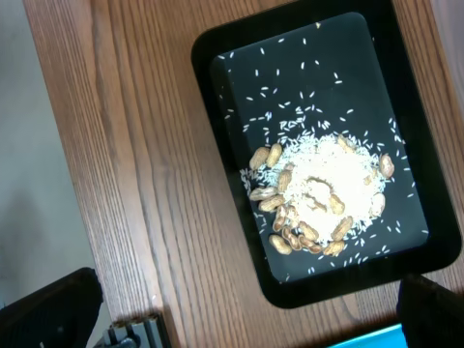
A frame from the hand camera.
Prompt: distance camera the black tray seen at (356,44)
No need to be exact.
Response: 32cm

Prompt: How do I reposition the tool tip sideways and up or down so it's aimed at the black tray? No need to be exact.
Response: 11cm to the right and 5cm up

